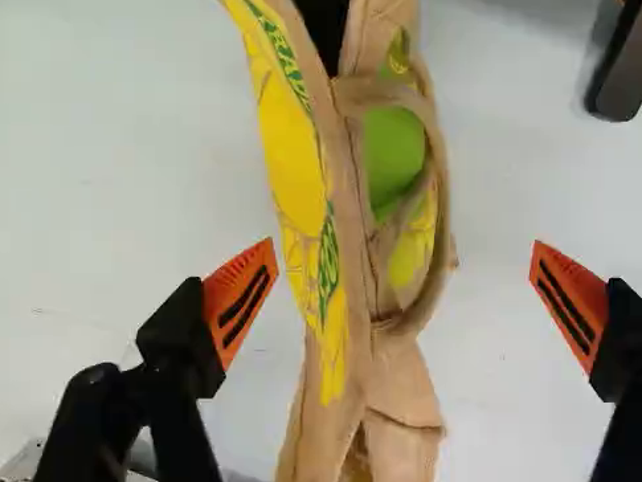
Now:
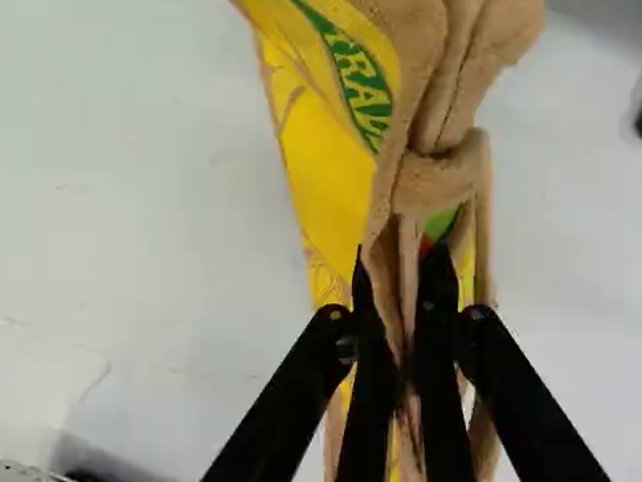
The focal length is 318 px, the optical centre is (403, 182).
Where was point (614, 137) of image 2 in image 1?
[565, 114]
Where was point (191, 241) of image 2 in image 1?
[198, 228]
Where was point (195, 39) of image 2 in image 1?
[193, 51]
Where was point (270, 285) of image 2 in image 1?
hidden
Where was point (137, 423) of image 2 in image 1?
hidden
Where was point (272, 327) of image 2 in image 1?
[273, 303]
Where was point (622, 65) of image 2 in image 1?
[566, 51]
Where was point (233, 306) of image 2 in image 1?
hidden
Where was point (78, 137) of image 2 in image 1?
[96, 141]
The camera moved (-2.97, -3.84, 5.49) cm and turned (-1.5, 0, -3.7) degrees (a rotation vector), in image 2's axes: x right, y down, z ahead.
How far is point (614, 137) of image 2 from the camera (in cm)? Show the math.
In image 1: (565, 114)
Lens distortion: small
Corrected for the turn = (565, 114) rotated by (1.5, 0, 3.7) degrees = (570, 116)
Shift in x = 570 − 614 = -44 px
Pixels from centre = 570 − 403 = 167 px
Depth = (focal length × move right − pixels from centre × move ahead) ÷ shift = (318 × (-2.97) − 167 × 5.49) ÷ (-44) = (-944.46 − 916.83) ÷ (-44) = -1861.29 ÷ (-44) = 42.3 cm
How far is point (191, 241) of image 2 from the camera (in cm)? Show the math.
In image 1: (198, 228)
Lens distortion: small
Corrected for the turn = (198, 228) rotated by (1.5, 0, 3.7) degrees = (196, 206)
Shift in y = 206 − 241 = -35 px
Pixels from centre = 206 − 182 = 24 px
Depth = (focal length × move down − pixels from centre × move ahead) ÷ shift = (318 × (-3.84) − 24 × 5.49) ÷ (-35) = (-1221.12 − 131.76) ÷ (-35) = -1352.88 ÷ (-35) = 38.7 cm
